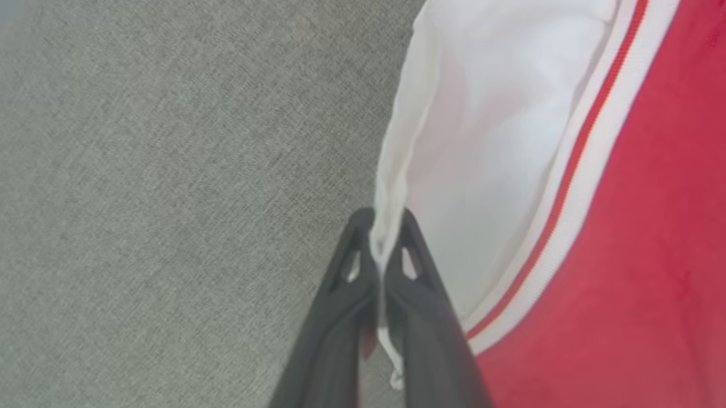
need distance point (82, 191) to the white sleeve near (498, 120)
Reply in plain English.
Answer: From point (82, 191) to the white sleeve near (498, 120) it is 18.6 cm.
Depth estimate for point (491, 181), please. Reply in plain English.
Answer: Point (491, 181) lies at roughly 16.0 cm from the camera.
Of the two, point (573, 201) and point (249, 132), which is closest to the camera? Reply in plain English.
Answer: Depth-wise, of point (573, 201) and point (249, 132), the nearer is point (573, 201).
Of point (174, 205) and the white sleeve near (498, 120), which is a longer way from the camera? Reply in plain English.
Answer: In terms of distance to the camera, between point (174, 205) and the white sleeve near (498, 120) the larger belongs to point (174, 205).
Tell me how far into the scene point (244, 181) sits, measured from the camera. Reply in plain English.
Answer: Measured from the camera, point (244, 181) is 19.2 cm away.
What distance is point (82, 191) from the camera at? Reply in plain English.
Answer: Point (82, 191) appears at a camera distance of 21.5 cm.
